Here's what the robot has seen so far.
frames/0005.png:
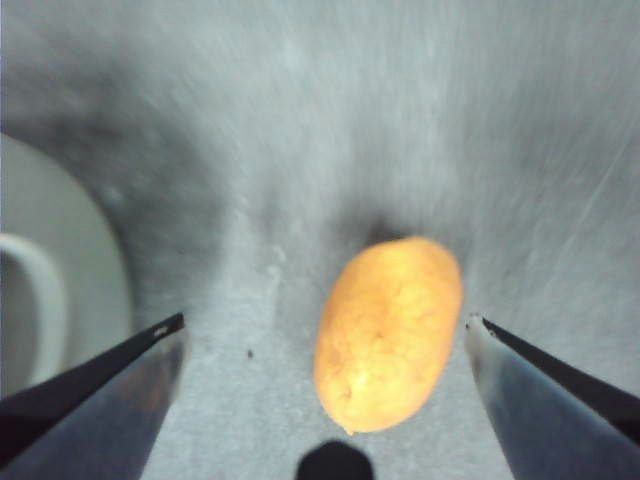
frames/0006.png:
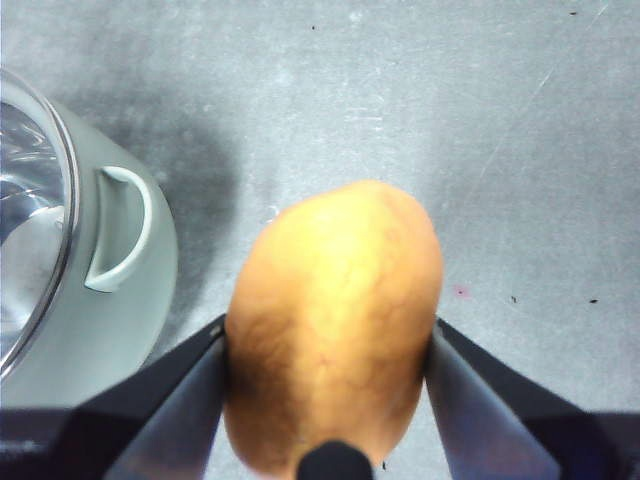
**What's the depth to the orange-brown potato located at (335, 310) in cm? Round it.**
10

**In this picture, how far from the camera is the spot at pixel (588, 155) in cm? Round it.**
35

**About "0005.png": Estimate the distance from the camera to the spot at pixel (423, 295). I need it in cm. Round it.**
19

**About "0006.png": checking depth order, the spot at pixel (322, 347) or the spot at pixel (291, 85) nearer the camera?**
spot at pixel (322, 347)

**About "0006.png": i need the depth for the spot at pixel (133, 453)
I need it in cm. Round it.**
7

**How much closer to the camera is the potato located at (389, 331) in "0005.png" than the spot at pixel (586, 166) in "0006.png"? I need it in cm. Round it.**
16

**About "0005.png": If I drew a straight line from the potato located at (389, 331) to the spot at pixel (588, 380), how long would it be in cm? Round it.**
9

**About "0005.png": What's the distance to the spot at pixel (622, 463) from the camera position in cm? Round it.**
7

